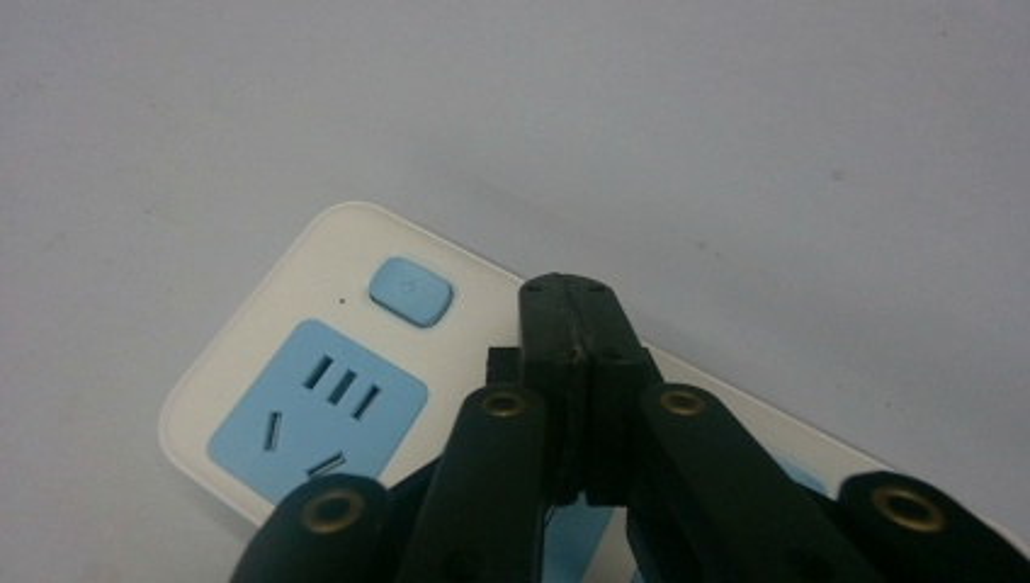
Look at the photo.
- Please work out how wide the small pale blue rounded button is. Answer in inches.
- 0.5 inches
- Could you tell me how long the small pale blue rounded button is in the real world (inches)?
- 0.7 inches
